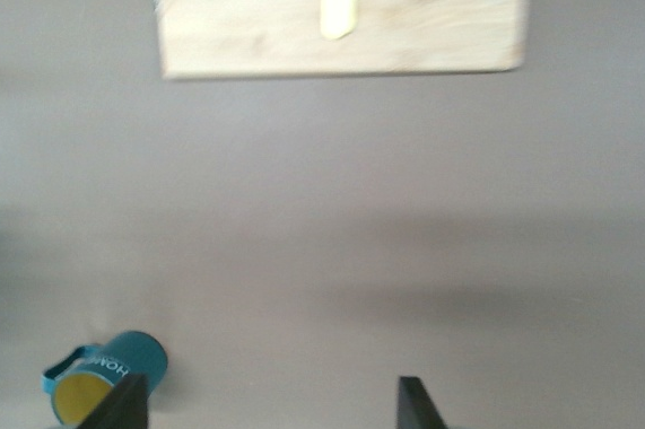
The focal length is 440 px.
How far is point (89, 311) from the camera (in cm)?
51.9
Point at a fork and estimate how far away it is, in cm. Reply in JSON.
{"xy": [339, 1], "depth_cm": 38.9}
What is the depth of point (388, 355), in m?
0.475
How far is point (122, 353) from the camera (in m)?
0.470
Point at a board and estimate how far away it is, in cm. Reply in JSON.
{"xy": [427, 22], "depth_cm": 38.7}
